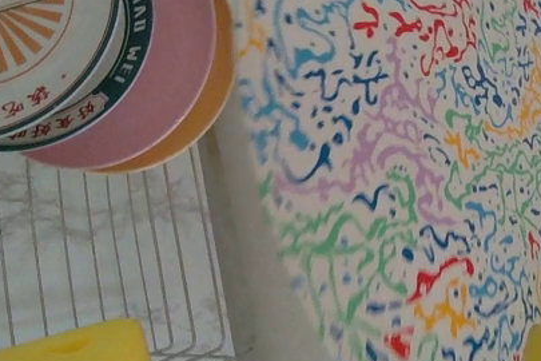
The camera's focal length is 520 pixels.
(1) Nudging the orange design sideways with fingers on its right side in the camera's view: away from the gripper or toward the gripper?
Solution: Away from the gripper
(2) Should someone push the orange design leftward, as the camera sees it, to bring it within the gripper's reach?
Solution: No
